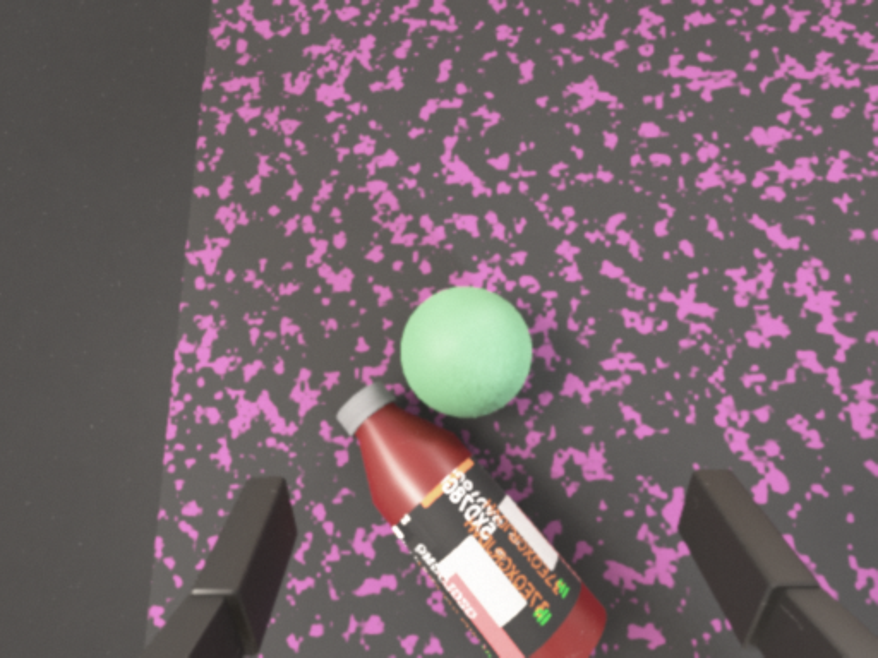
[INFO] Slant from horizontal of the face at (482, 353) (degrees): 22
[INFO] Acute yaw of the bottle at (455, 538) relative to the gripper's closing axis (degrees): 50
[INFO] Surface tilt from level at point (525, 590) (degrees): 19
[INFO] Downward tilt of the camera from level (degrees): 75
